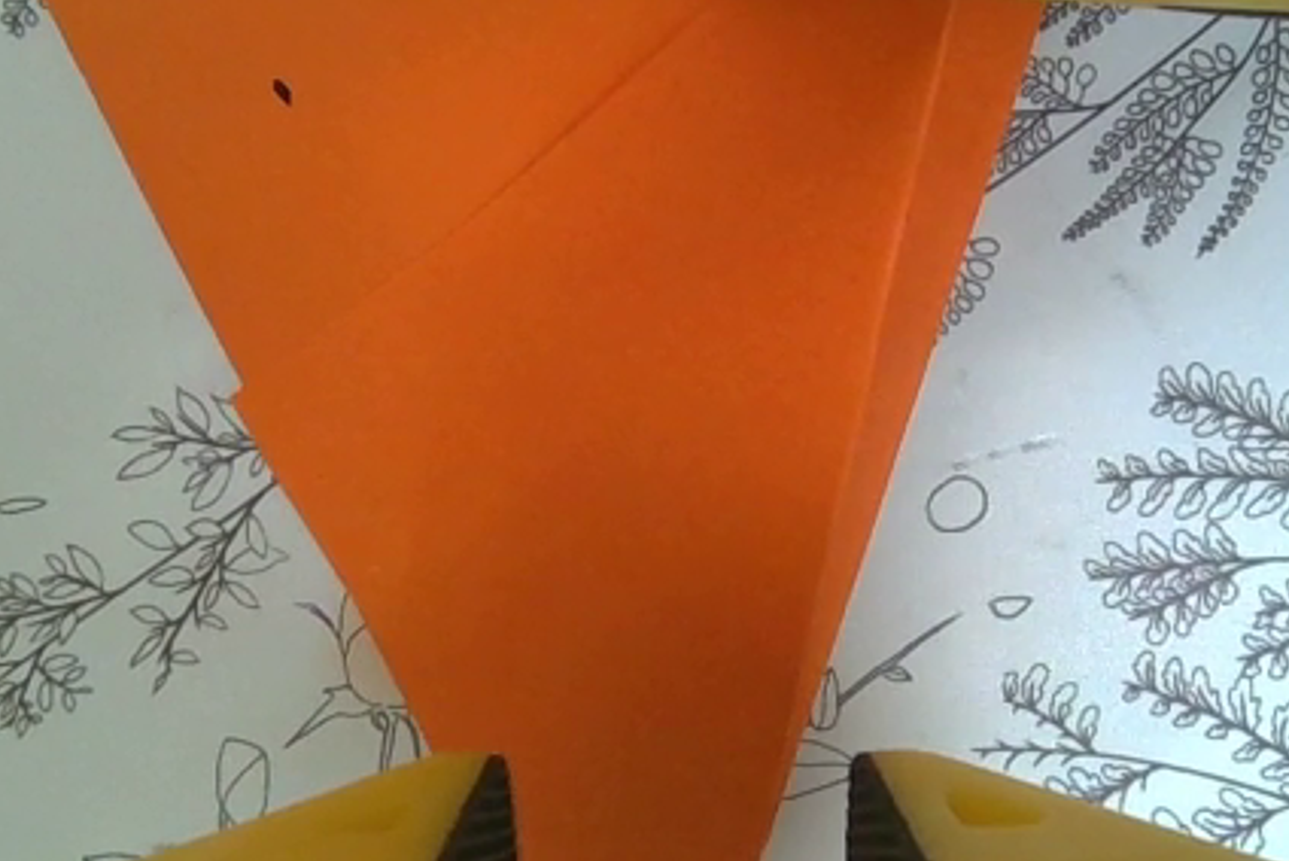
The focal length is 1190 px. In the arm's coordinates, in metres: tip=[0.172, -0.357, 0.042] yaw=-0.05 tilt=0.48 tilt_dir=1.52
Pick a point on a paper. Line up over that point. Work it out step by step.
Paper: at (591, 363)
Spot straight below the gripper: (682, 714)
Offset right in the picture ~ -0.009 m
Offset up in the picture ~ 0.035 m
Picture right, in the arm's axes = (cos(yaw), sin(yaw)) = (cos(-0.05), sin(-0.05)) = (0.999, -0.050)
Picture up, in the arm's axes = (-sin(yaw), cos(yaw)) = (0.050, 0.999)
Move = offset right * picture right + offset up * picture up = -0.009 * (0.999, -0.050) + 0.035 * (0.050, 0.999) = (-0.007, 0.035) m
New position = tip + move = (0.172, -0.357) + (-0.007, 0.035) = (0.165, -0.322) m
Distance to move = sqrt((-0.007)**2 + 0.035**2) = 0.036 m
Lined up already (within 0.02 m)? 0.036 >= 0.02, so no
